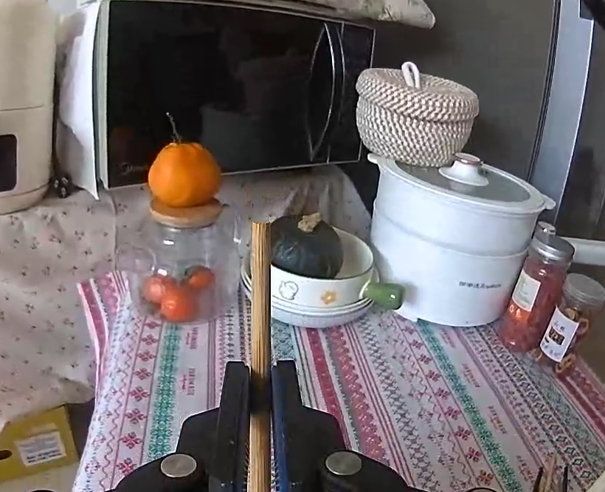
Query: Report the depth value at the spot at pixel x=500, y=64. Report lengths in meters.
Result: 0.727 m
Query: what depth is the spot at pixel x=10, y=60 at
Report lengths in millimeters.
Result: 442 mm
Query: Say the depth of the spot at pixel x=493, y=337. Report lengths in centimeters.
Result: 56.6 cm
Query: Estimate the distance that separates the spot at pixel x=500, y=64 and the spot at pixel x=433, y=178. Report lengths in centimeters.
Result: 36.2 cm
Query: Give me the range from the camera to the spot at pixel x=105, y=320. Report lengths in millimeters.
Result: 582 mm
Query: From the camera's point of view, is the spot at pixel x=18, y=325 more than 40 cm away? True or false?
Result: true
